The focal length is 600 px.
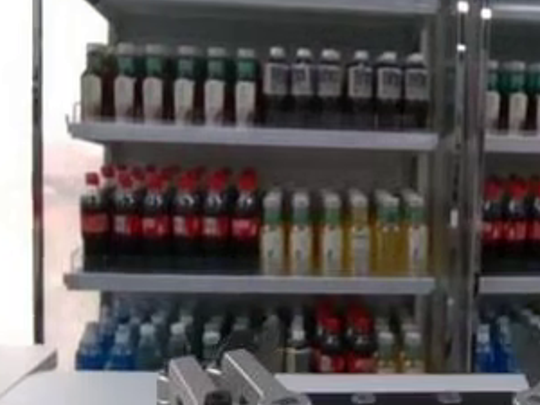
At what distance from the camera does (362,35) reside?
5.503ft

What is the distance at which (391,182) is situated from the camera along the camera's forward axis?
178.4 cm

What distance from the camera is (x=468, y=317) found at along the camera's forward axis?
1.348 metres

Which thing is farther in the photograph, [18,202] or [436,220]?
[18,202]

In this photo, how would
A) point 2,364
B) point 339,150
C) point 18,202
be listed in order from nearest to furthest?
1. point 2,364
2. point 339,150
3. point 18,202

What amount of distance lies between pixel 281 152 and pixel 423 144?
0.478m

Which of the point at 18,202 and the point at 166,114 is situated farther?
the point at 18,202

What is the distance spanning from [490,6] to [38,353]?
1178mm

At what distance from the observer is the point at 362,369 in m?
1.458

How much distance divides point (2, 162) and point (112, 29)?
29.61 inches

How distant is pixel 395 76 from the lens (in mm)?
1466

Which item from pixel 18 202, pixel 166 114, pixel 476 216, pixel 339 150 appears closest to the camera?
pixel 476 216

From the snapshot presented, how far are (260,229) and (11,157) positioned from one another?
117.8 cm

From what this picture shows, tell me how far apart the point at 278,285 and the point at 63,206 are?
0.610 m

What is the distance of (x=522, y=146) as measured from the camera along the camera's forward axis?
4.630ft

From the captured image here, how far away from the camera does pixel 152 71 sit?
148.8 cm

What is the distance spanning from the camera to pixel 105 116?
1.509m

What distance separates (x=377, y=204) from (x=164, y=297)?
65.4cm

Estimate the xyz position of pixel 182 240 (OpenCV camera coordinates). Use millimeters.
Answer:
(-204, 91, 1488)

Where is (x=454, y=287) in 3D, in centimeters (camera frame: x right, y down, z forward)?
(43.8, 20.0, 136.0)

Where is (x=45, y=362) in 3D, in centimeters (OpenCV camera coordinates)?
(-25.5, 18.5, 73.3)

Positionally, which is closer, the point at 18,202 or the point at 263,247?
the point at 263,247

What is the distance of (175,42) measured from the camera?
1783mm
